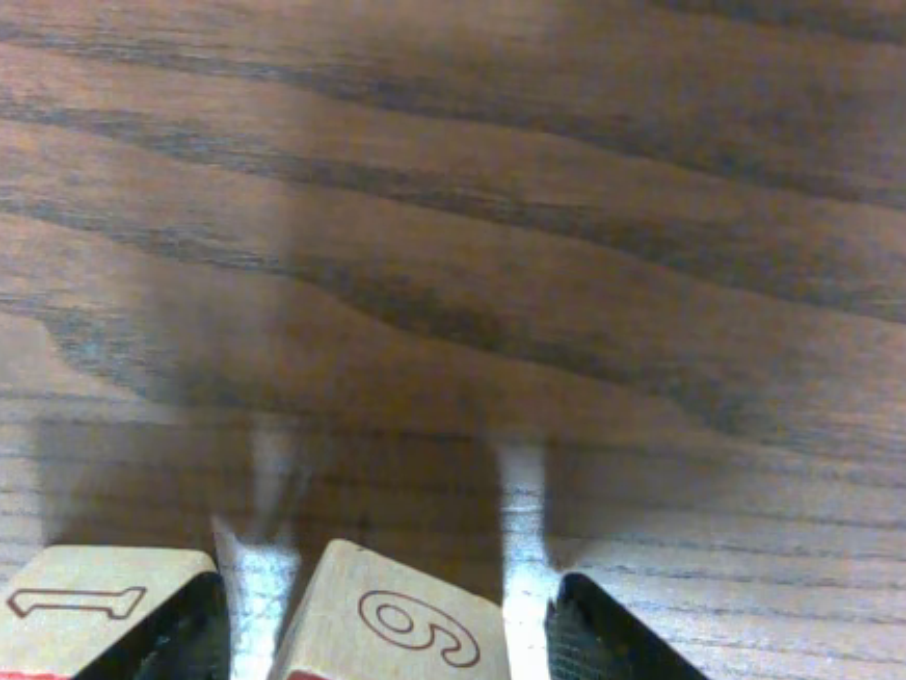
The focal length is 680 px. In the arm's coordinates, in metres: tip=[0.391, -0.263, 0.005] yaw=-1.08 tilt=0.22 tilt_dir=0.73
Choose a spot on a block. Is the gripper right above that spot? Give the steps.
Block: at (389, 676)
Where the gripper would land: (376, 614)
Gap right in the image ≈ 0.003 m
Gap up in the image ≈ 0.001 m
Image right, in the arm's axes = (cos(yaw), sin(yaw)) = (cos(-1.08), sin(-1.08)) = (0.471, -0.882)
Image up, in the arm's axes = (-sin(yaw), cos(yaw)) = (0.882, 0.471)
Move = gap right × image right + gap up × image up = 0.003 × (0.471, -0.882) + 0.001 × (0.882, 0.471) = (0.002, -0.002) m
Goal = tip + move = (0.391, -0.263) + (0.002, -0.002) = (0.393, -0.265) m
Distance to move = √(0.002² + (-0.002)²) = 0.003 m
Lined up (within 0.02 m)? 0.003 < 0.02, so yes
